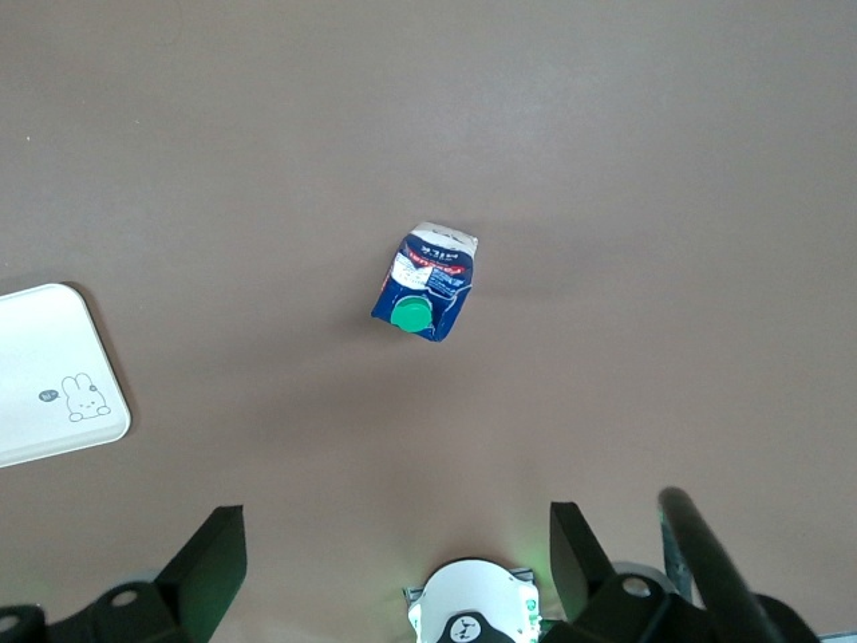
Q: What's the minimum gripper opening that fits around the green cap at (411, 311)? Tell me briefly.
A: Close to 1.3 inches.
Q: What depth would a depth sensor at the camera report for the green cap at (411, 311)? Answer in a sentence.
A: I'd say 17.7 inches.
